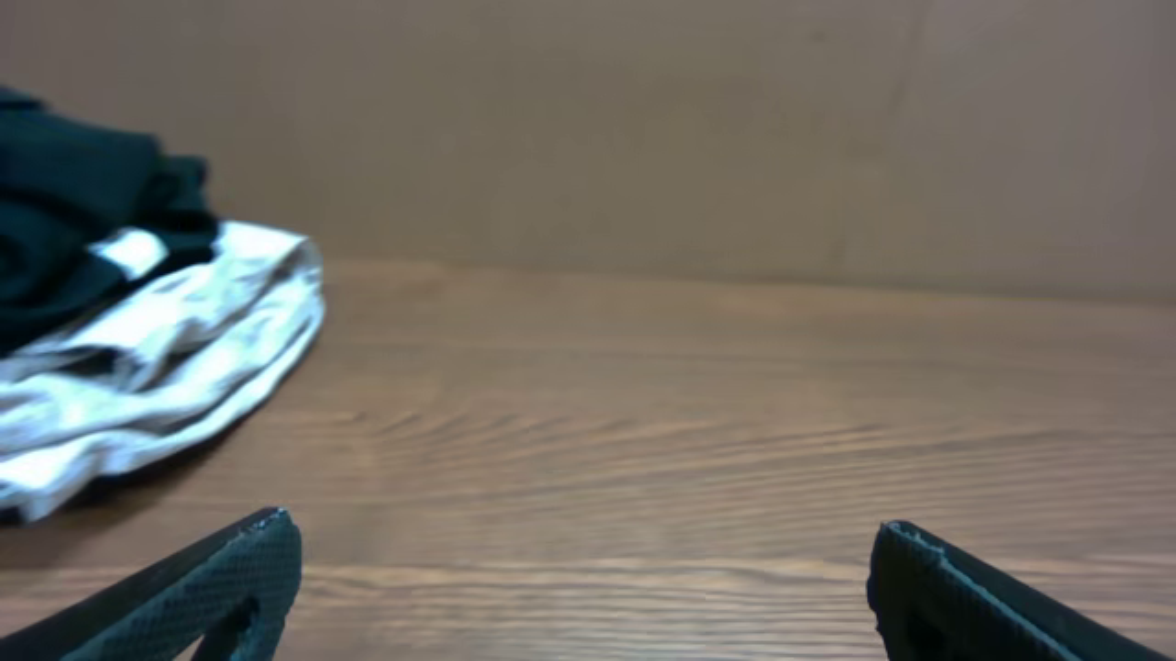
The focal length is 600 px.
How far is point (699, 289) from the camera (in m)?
0.626
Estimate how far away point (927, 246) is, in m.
0.672
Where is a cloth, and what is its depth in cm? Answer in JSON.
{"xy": [129, 386], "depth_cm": 29.6}
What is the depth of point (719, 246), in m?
0.636
